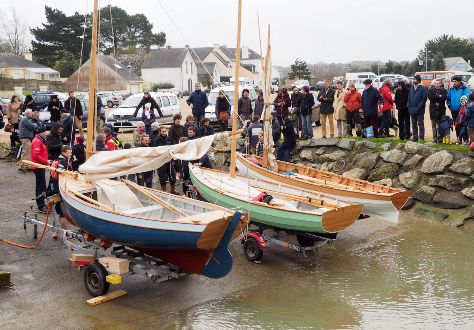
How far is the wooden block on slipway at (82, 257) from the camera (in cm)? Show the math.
Endpoints: (70, 256), (94, 259)
True span ≈ 40.8 cm
Span in pixels = sqrt((94 - 70)^2 + (259 - 256)^2) = 24 px
Focal length ≈ 460 px
Distance = focal length * true span / span in pixels = 460 * 40.8 / 24 = 782.0 cm
